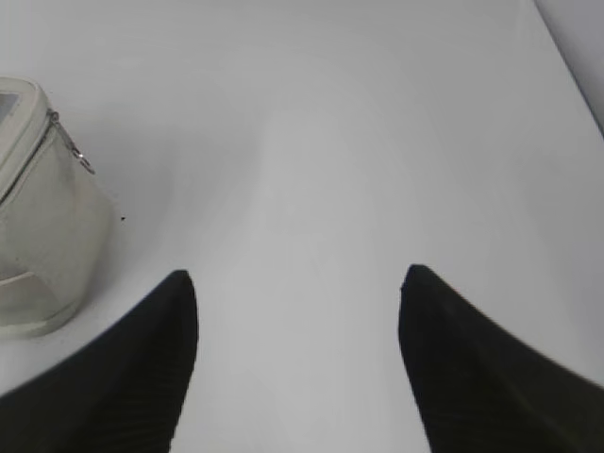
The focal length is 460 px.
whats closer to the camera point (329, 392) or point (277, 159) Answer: Point (329, 392).
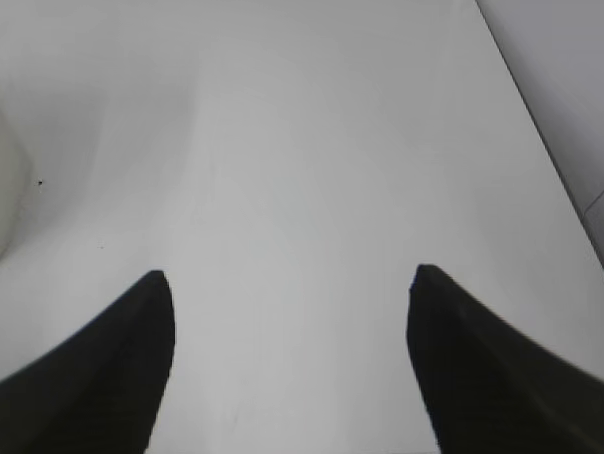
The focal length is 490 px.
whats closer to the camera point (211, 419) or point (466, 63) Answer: Point (211, 419).
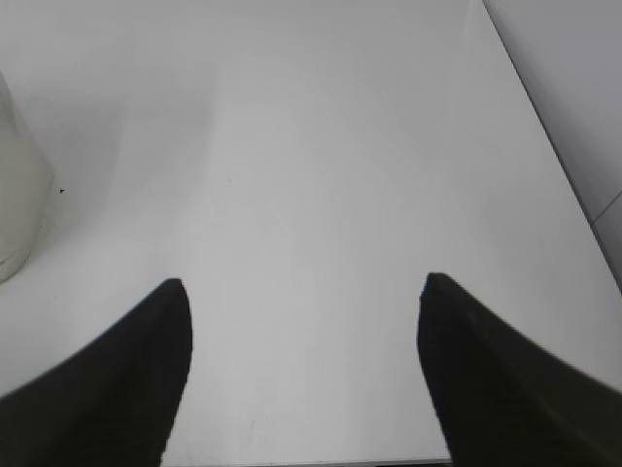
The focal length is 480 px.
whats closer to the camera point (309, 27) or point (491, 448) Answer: Point (491, 448).
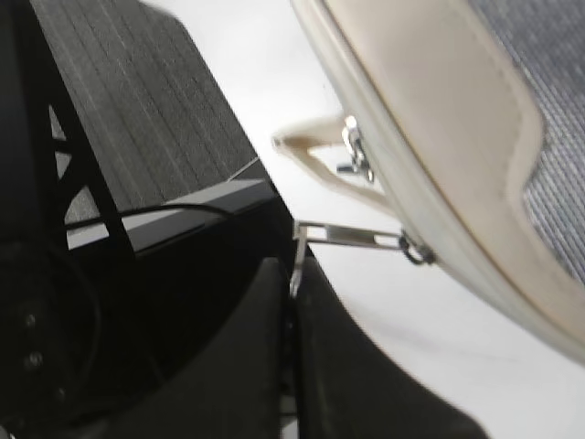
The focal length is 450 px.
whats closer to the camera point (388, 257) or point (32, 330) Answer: Point (388, 257).
